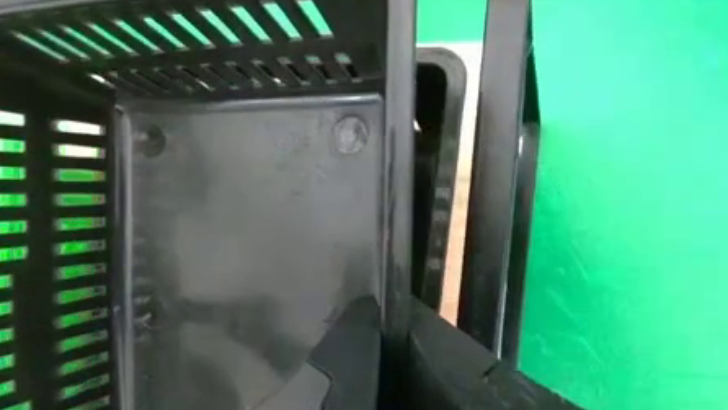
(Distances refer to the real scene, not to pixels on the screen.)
Going straight from pixel column 25, row 276 to pixel column 38, row 41 covers 62 mm.
Pixel column 25, row 276 appears at a camera distance of 136 mm.
The z-distance from the camera to pixel column 322, row 178 is 145 mm.
Of pixel column 196, row 245 and pixel column 38, row 41, the lower depth value goes to pixel column 38, row 41.
The distance between the lens and pixel column 222, row 59 is 130 mm.
The distance between the lens and pixel column 152, row 348 is 158 mm.
In the real scene, pixel column 322, row 178 and pixel column 152, row 348 are separated by 76 mm, point to point.
Seen from the camera, pixel column 146, row 306 lies at a depth of 159 mm.
